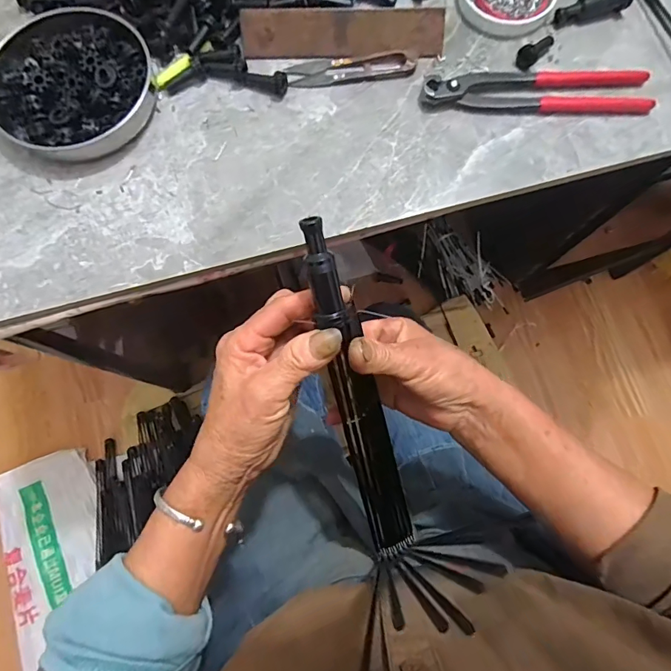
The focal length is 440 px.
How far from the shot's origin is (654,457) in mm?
1116

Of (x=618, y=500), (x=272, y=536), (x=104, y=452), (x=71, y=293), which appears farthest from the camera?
(x=104, y=452)

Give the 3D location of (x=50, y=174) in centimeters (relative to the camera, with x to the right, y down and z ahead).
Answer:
(-25.0, -14.1, 38.7)

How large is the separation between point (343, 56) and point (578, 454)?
1.294ft

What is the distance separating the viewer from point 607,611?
234 millimetres

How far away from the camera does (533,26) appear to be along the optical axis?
0.42 metres

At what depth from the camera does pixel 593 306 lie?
1.21 m

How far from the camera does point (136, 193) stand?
1.251 feet

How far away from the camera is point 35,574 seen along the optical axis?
1031 mm

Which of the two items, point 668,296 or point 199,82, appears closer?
point 199,82

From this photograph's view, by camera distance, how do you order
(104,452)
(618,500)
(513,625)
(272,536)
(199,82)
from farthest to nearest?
(104,452), (272,536), (199,82), (618,500), (513,625)

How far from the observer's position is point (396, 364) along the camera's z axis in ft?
0.96

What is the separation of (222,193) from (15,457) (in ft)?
3.68

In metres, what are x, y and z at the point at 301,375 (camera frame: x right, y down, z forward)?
(-0.021, 0.025, 0.272)

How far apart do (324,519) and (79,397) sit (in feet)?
3.04

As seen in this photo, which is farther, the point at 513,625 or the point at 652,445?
the point at 652,445

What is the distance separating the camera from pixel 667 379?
1.16 m

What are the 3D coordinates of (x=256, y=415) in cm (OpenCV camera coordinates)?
(-4.7, 4.7, 26.1)

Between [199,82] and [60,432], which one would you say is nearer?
[199,82]

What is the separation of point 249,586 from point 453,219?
97.7cm

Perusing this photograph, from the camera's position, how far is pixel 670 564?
276mm

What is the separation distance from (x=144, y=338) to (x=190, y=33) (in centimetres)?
43.5

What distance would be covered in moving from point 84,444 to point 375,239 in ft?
3.00
